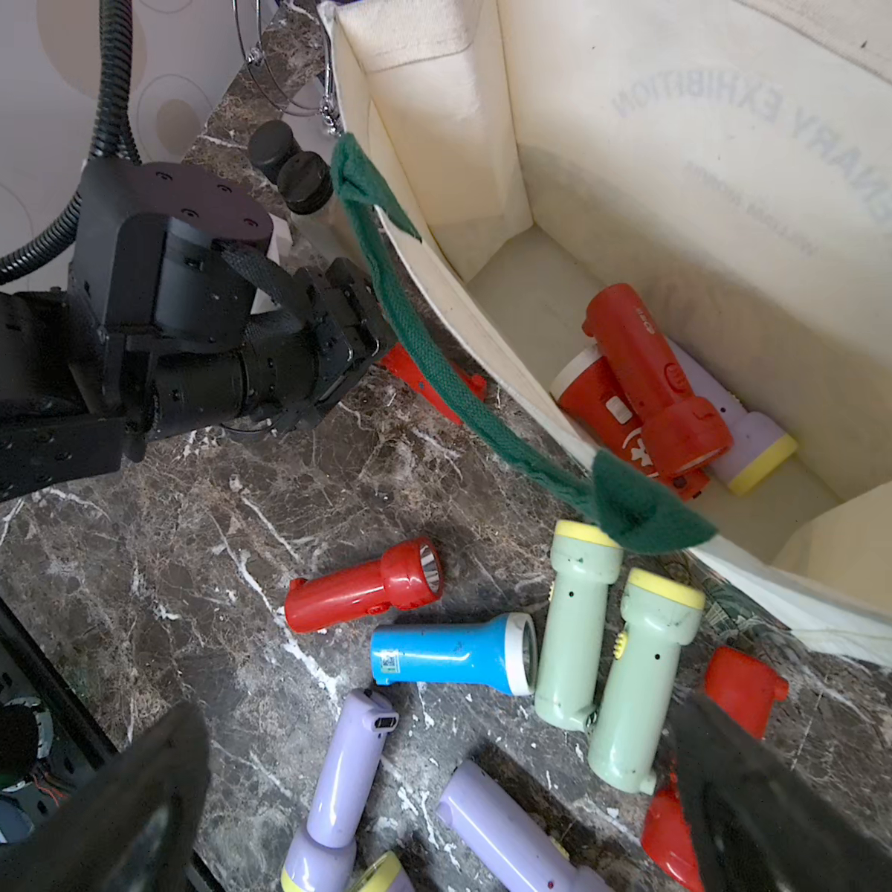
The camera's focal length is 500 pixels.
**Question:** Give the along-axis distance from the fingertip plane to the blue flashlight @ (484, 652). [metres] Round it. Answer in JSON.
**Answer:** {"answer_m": 0.17}

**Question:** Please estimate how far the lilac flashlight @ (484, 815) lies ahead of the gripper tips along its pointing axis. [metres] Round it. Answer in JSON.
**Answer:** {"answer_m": 0.12}

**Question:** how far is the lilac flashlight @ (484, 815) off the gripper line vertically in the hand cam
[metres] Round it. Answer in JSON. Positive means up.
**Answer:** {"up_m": -0.25}

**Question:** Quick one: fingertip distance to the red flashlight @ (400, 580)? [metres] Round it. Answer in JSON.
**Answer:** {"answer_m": 0.26}

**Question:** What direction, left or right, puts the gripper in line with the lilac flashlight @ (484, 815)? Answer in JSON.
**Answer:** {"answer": "right"}

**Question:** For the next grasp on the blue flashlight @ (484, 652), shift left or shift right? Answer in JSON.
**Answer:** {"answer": "right"}

